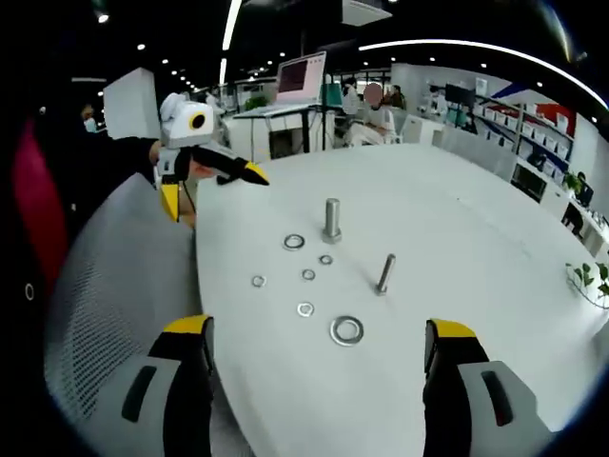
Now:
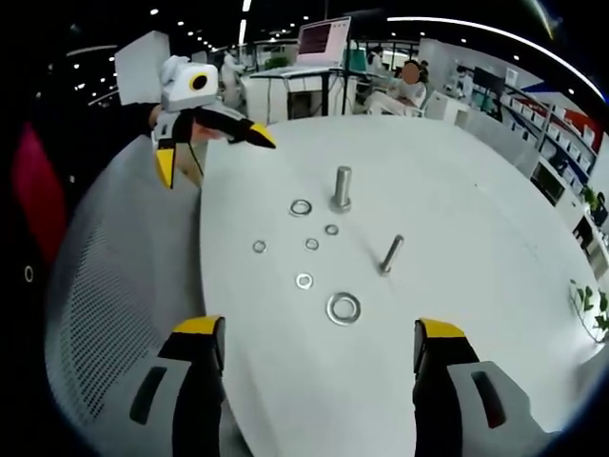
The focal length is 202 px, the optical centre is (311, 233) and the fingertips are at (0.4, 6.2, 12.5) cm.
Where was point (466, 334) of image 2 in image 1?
[476, 335]
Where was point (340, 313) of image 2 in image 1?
[344, 335]
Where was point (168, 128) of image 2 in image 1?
[170, 164]
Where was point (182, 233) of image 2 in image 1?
[178, 272]
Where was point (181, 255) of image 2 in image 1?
[179, 293]
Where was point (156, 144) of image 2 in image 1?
[160, 179]
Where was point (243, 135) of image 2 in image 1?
[238, 173]
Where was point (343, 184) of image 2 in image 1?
[333, 215]
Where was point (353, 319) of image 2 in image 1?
[357, 339]
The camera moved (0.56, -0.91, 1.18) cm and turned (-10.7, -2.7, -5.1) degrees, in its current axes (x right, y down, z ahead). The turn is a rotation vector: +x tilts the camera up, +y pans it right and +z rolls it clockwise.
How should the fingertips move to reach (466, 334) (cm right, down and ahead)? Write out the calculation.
Same point in image 1: (476, 335)
Lens distortion: too large to triangulate
Depth by eye ≈ 16.4 cm
Right of the camera ≈ 18.4 cm
Down from the camera ≈ 12.1 cm
Offset = (right, down, depth) − fingertips = (18.4, 12.1, 16.4) − (0.4, 6.2, 12.5) = (18.0, 5.9, 3.9) cm
Would closing now pinch that exact spot? no
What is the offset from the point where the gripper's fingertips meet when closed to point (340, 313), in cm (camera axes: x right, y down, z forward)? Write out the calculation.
Same point in image 1: (344, 335)
Lens distortion: too large to triangulate
Depth by eye ≈ 19.7 cm
Right of the camera ≈ 3.0 cm
Down from the camera ≈ 8.3 cm
Offset = (right, down, depth) − fingertips = (3.0, 8.3, 19.7) − (0.4, 6.2, 12.5) = (2.6, 2.1, 7.2) cm
Would closing now pinch that exact spot? no
